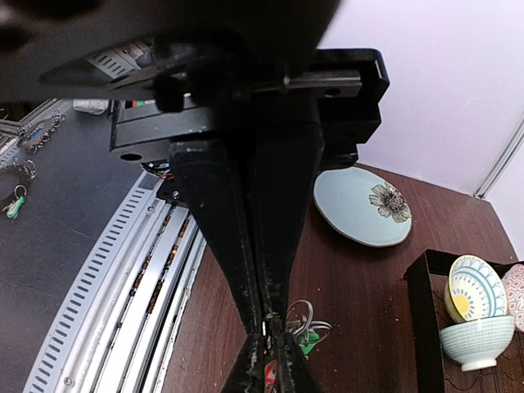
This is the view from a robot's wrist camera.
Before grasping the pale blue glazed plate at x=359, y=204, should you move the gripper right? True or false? True
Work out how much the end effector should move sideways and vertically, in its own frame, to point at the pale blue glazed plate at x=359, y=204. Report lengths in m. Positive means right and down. [0.170, 0.124]
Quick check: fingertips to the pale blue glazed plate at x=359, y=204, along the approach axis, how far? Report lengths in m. 0.382
